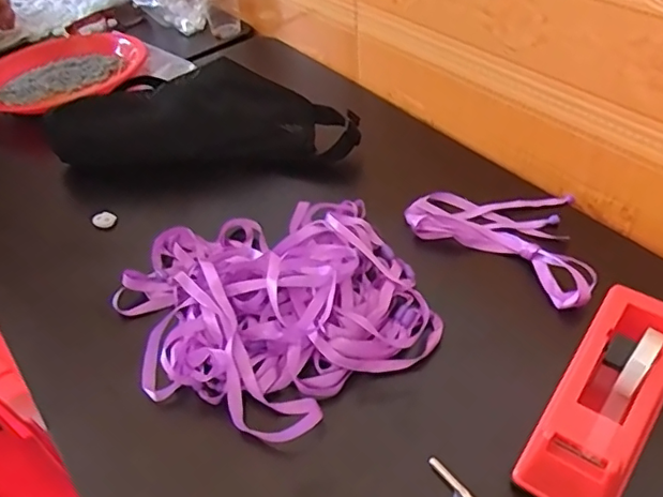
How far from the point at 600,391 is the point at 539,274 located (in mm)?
167

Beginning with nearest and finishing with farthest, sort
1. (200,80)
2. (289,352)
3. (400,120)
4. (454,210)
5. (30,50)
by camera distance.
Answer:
(289,352), (454,210), (200,80), (400,120), (30,50)

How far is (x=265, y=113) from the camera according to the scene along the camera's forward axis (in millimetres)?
756

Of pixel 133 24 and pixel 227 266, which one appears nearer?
pixel 227 266

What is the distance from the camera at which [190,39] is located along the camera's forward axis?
97.4cm

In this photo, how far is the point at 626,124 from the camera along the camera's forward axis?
0.547 metres

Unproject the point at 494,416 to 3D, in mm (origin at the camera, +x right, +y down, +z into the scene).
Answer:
(120, 123, 443)

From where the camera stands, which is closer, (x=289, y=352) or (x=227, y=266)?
(x=289, y=352)

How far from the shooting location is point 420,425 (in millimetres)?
441

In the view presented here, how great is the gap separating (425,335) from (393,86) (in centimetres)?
41.0

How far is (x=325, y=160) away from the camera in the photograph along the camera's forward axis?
2.190ft

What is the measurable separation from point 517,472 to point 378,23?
0.561 meters

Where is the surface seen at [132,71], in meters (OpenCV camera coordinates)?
(-0.281, -0.250, 0.852)

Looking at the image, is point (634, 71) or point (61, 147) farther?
point (61, 147)

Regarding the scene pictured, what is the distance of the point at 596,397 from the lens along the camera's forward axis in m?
0.381

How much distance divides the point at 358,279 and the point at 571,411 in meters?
0.217

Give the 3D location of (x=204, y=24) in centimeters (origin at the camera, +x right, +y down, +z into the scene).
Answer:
(-20.7, -36.4, 98.0)

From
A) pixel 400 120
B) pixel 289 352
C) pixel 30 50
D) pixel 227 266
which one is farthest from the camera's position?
pixel 30 50

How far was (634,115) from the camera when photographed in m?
0.532

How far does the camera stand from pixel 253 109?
2.440 ft

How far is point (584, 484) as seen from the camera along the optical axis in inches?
13.82

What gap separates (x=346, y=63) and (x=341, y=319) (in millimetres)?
460

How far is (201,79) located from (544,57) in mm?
366
